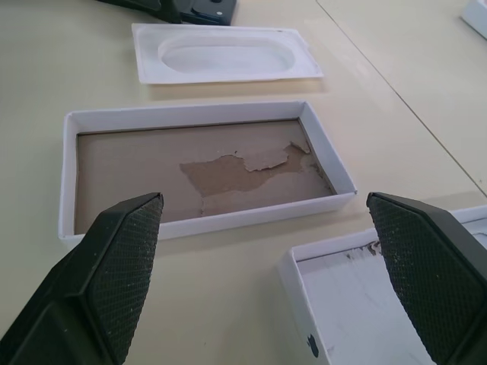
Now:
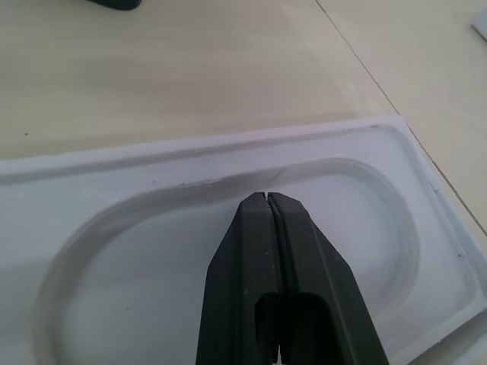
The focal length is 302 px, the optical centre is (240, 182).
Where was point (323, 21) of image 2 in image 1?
[329, 26]
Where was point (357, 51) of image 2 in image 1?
[352, 41]
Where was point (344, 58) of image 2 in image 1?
[341, 46]
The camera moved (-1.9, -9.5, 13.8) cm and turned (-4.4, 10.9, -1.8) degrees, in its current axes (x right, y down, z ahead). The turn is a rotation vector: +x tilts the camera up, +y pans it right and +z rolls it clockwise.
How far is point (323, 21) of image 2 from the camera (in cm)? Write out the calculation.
Match in image 1: (329, 26)
Lens distortion: small
Corrected for the turn = (329, 26) rotated by (4.4, -10.9, 1.8) degrees = (277, 4)
Shift in x = 277 - 323 = -46 px
Pixels from centre = 277 - 240 = 37 px
Depth = (focal length * move right - pixels from centre * move ahead) / shift = (302 * (-1.9) - 37 * 13.8) / (-46) = (-573.8 - 510.6) / (-46) = -1084.4 / (-46) = 23.6 cm
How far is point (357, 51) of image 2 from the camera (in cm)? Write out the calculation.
Match in image 1: (352, 41)
Lens distortion: small
Corrected for the turn = (352, 41) rotated by (4.4, -10.9, 1.8) degrees = (298, 23)
Shift in x = 298 - 357 = -59 px
Pixels from centre = 298 - 240 = 58 px
Depth = (focal length * move right - pixels from centre * move ahead) / shift = (302 * (-1.9) - 58 * 13.8) / (-59) = (-573.8 - 800.4) / (-59) = -1374.2 / (-59) = 23.3 cm
